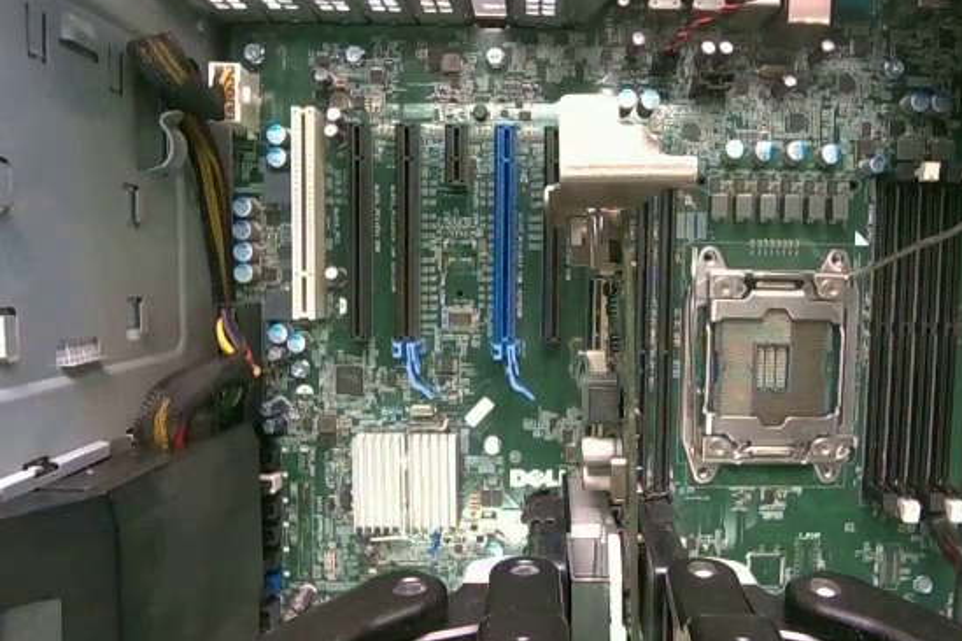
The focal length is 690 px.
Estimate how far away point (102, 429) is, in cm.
21.2
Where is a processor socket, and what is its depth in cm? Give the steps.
Location: (768, 359)
Opposite edges: (768, 464), (771, 271)
Size in pixels = sqrt((771 - 768)**2 + (464 - 271)**2) = 193 px
Actual size ~ 8.3 cm
Depth = focal length * actual size / size in pixels = 690 * 8.3 / 193 = 29.7 cm
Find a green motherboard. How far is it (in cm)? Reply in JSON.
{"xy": [375, 379], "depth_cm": 29.3}
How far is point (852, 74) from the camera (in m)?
0.292
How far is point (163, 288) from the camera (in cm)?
24.9
